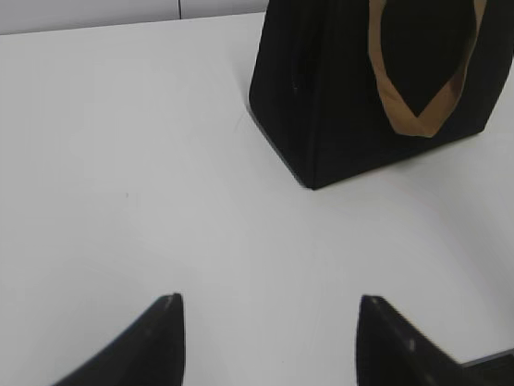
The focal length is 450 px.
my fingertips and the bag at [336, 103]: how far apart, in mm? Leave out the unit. 327
